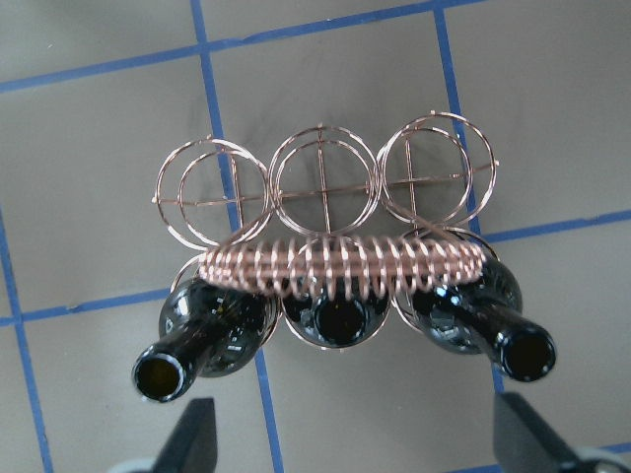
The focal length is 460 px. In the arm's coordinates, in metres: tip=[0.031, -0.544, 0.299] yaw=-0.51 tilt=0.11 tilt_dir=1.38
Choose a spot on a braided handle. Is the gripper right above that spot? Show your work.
Braided handle: pixel (339, 265)
Spot straight below the gripper: (341, 296)
Gap right in the image ~ -0.004 m
Gap up in the image ~ 0.050 m
Image right, in the arm's axes = (cos(yaw), sin(yaw)) = (cos(-0.51), sin(-0.51)) = (0.873, -0.488)
Image up, in the arm's axes = (-sin(yaw), cos(yaw)) = (0.488, 0.873)
Move = gap right * image right + gap up * image up = -0.004 * (0.873, -0.488) + 0.050 * (0.488, 0.873) = (0.021, 0.046) m
Target = tip + move = (0.031, -0.544) + (0.021, 0.046) = (0.052, -0.498) m
Length of the move = sqrt(0.021**2 + 0.046**2) = 0.051 m
Lined up (within 0.02 m)? 0.051 >= 0.02, so no
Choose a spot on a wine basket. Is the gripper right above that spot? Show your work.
Wine basket: pixel (320, 192)
Spot straight below the gripper: (341, 296)
Gap right in the image ~ -0.019 m
Gap up in the image ~ 0.106 m
Image right, in the arm's axes = (cos(yaw), sin(yaw)) = (cos(-0.51), sin(-0.51)) = (0.873, -0.488)
Image up, in the arm's axes = (-sin(yaw), cos(yaw)) = (0.488, 0.873)
Move = gap right * image right + gap up * image up = -0.019 * (0.873, -0.488) + 0.106 * (0.488, 0.873) = (0.035, 0.102) m
Target = tip + move = (0.031, -0.544) + (0.035, 0.102) = (0.066, -0.442) m
Length of the move = sqrt(0.035**2 + 0.102**2) = 0.108 m
Lined up (within 0.02 m)? 0.108 >= 0.02, so no
